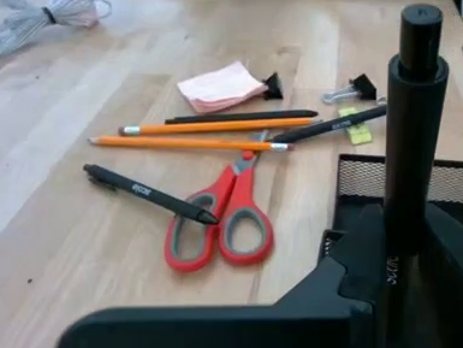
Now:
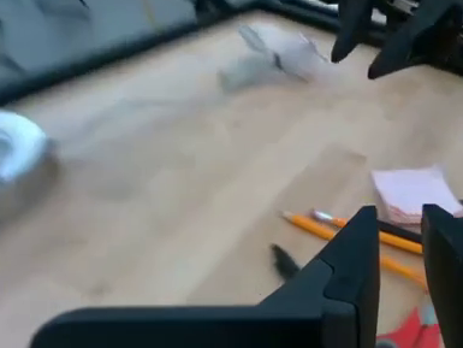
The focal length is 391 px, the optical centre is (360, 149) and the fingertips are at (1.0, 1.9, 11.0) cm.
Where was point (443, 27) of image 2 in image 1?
out of view
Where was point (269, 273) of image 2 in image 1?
[88, 189]
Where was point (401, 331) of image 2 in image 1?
[216, 184]
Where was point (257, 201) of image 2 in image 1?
[64, 138]
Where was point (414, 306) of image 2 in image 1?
[227, 164]
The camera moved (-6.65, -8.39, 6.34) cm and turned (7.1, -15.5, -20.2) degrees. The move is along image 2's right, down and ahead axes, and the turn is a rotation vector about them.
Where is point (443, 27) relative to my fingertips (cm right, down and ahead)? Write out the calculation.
Same point in image 1: out of view, so can't triangulate
Depth: about 27.3 cm
Right of the camera = (x - centre x) * depth / focal length = (443 - 360) * 27.3 / 391 = 5.8 cm
Down from the camera = (y - centre y) * depth / focal length = (27 - 149) * 27.3 / 391 = -8.5 cm
Offset = (right, down, depth) - fingertips = (5.8, -8.5, 27.3) - (1.0, 1.9, 11.0) = (4.8, -10.4, 16.3) cm
If I closed now, would that point be between the fingertips? no
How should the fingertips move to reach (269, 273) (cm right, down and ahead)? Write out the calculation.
Same point in image 1: (88, 189)
Lens distortion: small
With the camera's turn undone = (88, 189) rotated by (-7.1, 15.5, 20.2) degrees = (215, 161)
Parallax in y = 161 - 273 = -112 px
Pixels from centre = 161 - 149 = 12 px
Depth = (focal length * move down - pixels from centre * move ahead) / parallax = (391 * (-8.39) - 12 * 6.34) / (-112) = (-3280.49 - 76.08) / (-112) = -3356.57 / (-112) = 30.0 cm
Right of the camera = (x - centre x) * depth / focal length = (269 - 360) * 30.0 / 391 = -7.0 cm
Down from the camera = (y - centre y) * depth / focal length = (273 - 149) * 30.0 / 391 = 9.5 cm
Offset = (right, down, depth) - fingertips = (-7.0, 9.5, 30.0) - (1.0, 1.9, 11.0) = (-8.0, 7.6, 19.0) cm
If I closed now, would that point be between the fingertips? no
